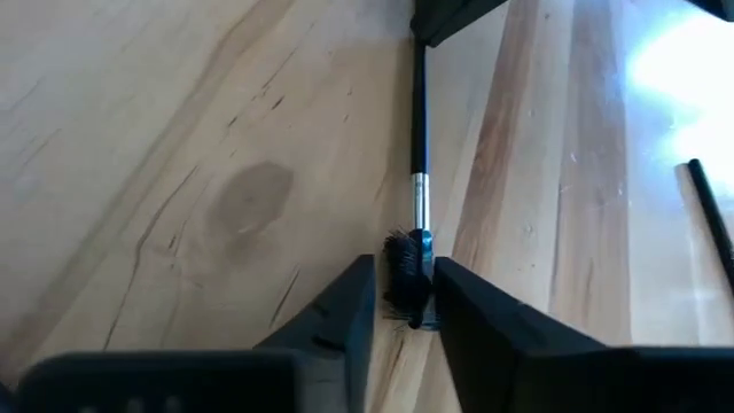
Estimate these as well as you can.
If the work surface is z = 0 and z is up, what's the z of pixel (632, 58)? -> 0.0 cm
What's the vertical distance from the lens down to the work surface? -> 8.2 cm
